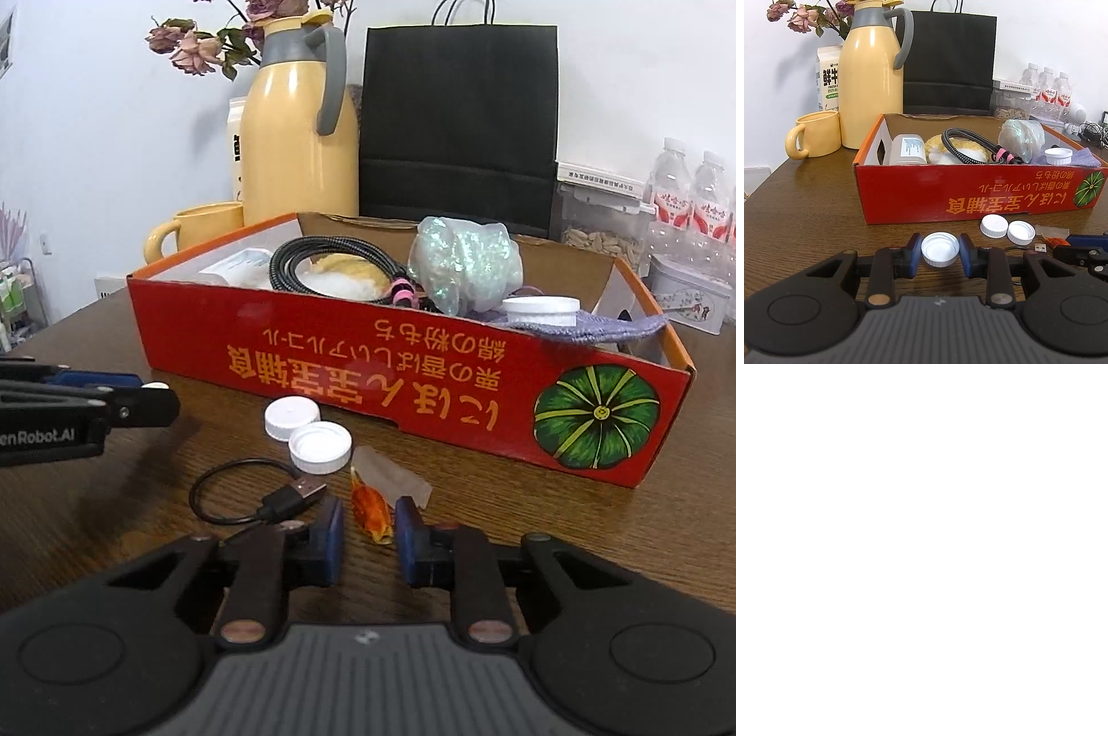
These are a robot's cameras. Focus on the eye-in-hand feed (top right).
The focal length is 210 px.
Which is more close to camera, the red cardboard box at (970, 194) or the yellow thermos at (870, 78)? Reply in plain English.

The red cardboard box is closest.

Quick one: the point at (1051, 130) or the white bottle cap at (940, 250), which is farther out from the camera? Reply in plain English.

The point at (1051, 130) is further.

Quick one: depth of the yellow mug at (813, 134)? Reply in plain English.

Estimated at 14.0 in.

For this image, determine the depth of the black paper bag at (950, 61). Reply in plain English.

Somewhere near 17.9 in.

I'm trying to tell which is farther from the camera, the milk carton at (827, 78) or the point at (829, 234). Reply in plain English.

The milk carton at (827, 78).

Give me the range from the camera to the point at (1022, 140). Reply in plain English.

The camera is 9.5 in from the point at (1022, 140).

